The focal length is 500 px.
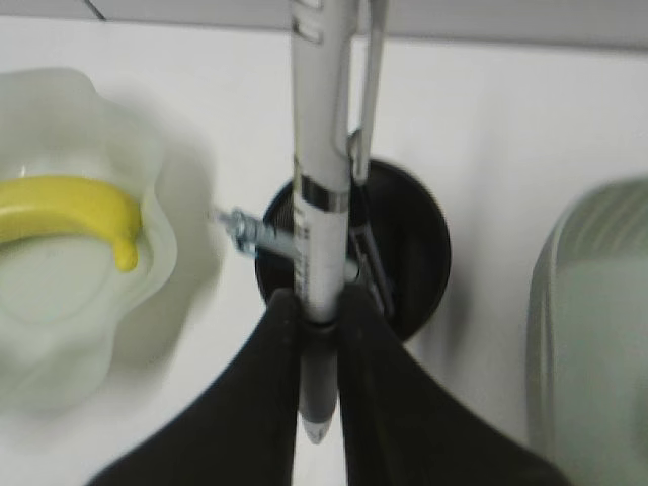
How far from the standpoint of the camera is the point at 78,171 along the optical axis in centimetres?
34.2

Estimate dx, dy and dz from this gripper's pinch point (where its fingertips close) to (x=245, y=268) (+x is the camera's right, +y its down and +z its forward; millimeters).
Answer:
(-49, 2, 188)

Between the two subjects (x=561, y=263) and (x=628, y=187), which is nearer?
(x=628, y=187)

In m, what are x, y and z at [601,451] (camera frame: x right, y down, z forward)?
(0.145, 0.119, 0.264)

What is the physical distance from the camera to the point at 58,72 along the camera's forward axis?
1.009 ft

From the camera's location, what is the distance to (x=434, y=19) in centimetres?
31.8

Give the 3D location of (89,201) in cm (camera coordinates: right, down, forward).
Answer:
(-14.7, -1.4, 31.0)

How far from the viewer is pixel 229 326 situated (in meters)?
0.302

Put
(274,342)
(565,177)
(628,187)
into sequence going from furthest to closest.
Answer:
(565,177), (628,187), (274,342)

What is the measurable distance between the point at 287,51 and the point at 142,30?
0.360 feet

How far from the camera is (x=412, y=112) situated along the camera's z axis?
0.323m

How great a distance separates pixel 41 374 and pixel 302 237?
0.267 m

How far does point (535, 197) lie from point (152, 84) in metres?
0.267

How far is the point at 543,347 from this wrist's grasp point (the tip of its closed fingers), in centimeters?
13.0

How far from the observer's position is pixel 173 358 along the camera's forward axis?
0.300 m

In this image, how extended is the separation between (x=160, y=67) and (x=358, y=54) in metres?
0.141

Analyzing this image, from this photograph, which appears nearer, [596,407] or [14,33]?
[596,407]

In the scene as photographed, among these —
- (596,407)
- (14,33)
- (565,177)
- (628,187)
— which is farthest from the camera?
(14,33)

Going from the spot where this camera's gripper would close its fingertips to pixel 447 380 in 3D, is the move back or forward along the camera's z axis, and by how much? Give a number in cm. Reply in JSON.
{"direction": "forward", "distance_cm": 16.0}

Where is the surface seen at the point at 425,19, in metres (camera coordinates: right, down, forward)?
(0.064, -0.131, 0.319)

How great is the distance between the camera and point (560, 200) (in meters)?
0.299

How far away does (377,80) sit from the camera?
0.327m

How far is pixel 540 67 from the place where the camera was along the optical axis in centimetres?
32.0

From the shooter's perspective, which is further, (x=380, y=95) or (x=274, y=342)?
(x=380, y=95)

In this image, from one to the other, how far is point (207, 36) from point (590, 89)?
258mm

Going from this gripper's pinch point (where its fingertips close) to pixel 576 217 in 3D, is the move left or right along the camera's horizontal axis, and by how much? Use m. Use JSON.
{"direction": "right", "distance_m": 0.119}

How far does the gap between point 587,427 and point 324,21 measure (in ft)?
0.893
